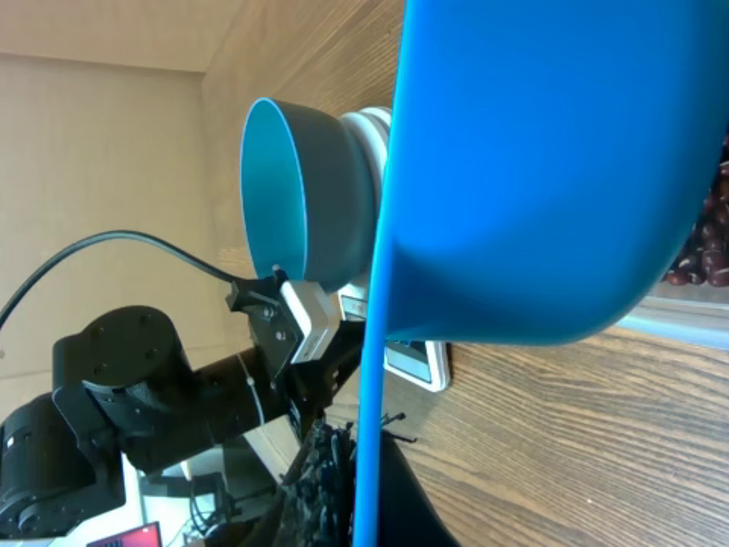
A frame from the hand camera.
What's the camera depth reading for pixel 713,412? From the lens, pixel 713,412 is about 20.8 cm away.
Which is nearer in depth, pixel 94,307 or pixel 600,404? Of the two, pixel 94,307 and pixel 600,404, the one nearest the camera is pixel 600,404.
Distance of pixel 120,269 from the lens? The z-distance from the camera to pixel 120,269 is 107.7 cm.
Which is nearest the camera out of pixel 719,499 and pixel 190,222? In the depth comparison of pixel 719,499 and pixel 190,222, the closer one is pixel 719,499.
